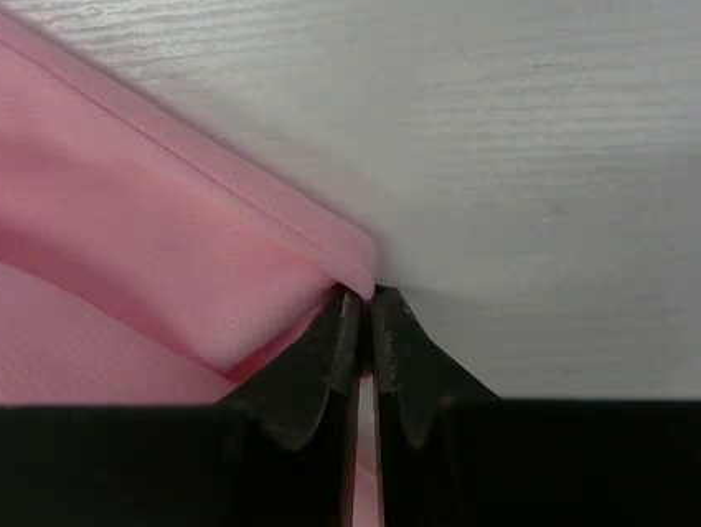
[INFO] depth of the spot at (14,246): 14.1 cm
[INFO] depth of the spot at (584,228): 14.9 cm
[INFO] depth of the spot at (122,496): 3.2 cm
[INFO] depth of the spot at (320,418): 7.5 cm
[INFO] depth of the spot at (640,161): 14.5 cm
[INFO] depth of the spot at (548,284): 15.2 cm
